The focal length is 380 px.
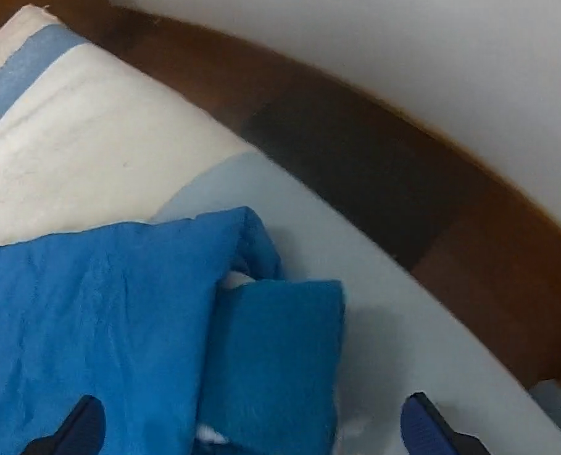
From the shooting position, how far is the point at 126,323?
14.1 centimetres

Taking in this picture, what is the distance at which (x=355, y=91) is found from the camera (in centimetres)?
105.3

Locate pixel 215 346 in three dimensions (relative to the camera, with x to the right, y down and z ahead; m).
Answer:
(-0.021, 0.039, 0.117)

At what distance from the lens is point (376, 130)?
39.08 inches

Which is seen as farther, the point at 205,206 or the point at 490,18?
the point at 490,18

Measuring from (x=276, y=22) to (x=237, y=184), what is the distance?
3.327 feet

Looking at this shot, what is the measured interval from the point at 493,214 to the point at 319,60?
62.5 cm

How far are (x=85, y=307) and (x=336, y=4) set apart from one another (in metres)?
0.821

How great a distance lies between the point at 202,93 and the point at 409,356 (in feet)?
4.398

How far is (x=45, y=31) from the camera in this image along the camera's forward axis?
466mm

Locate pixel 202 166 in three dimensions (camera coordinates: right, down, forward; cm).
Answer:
(-4.0, -3.2, 19.0)

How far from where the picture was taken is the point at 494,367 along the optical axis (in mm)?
109

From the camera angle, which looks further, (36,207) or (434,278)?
(434,278)

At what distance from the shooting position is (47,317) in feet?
0.551

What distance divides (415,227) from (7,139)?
81.9 centimetres

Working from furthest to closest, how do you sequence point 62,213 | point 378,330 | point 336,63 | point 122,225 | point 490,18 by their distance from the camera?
point 336,63 → point 490,18 → point 62,213 → point 122,225 → point 378,330

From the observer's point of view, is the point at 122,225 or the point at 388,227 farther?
the point at 388,227

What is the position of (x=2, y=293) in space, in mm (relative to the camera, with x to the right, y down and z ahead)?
(-177, 36, 191)

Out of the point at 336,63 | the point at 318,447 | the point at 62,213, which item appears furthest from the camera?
the point at 336,63

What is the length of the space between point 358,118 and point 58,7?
2.113 metres

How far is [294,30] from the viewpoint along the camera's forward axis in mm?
963

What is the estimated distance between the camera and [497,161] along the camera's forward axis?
73.3 centimetres

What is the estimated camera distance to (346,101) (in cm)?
106.6
